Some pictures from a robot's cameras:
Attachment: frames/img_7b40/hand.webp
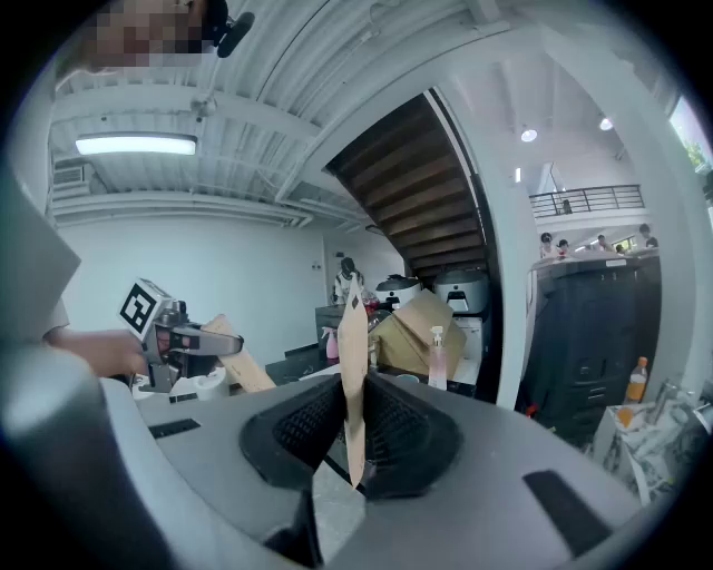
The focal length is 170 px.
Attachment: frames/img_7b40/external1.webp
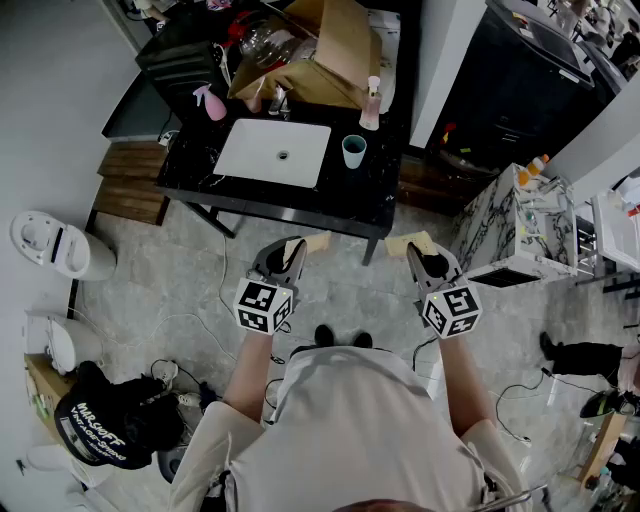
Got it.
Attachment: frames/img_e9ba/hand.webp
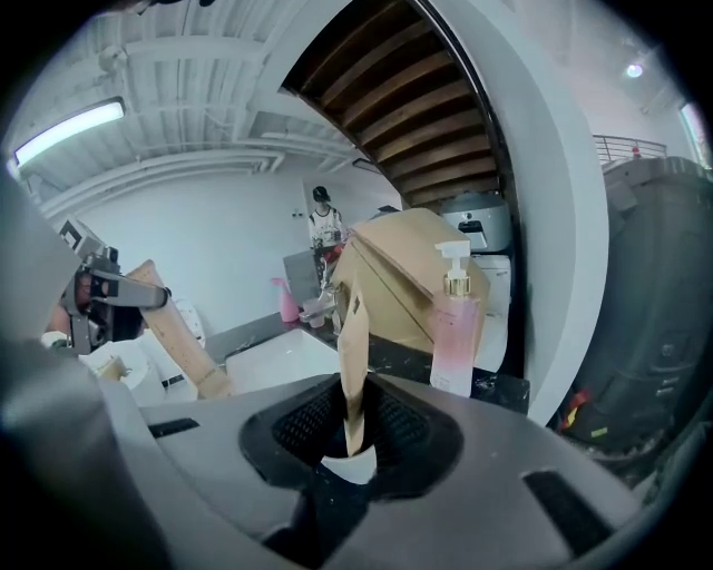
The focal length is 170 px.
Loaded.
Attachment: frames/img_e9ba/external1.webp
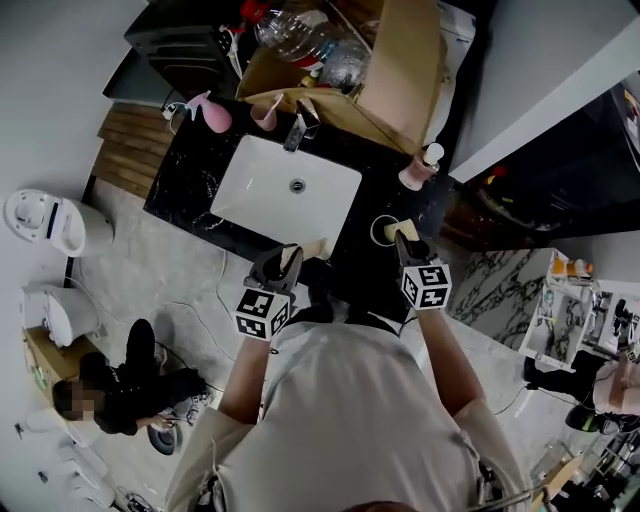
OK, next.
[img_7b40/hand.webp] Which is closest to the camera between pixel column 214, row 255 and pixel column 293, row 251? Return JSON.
{"answer": "pixel column 214, row 255"}
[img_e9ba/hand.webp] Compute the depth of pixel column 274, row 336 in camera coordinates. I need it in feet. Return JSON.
{"answer_ft": 2.0}
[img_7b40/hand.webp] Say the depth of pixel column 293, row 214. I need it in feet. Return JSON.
{"answer_ft": 8.1}
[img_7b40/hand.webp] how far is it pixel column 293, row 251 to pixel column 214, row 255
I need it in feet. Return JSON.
{"answer_ft": 4.3}
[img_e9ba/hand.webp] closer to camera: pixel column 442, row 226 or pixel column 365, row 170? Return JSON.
{"answer": "pixel column 442, row 226"}
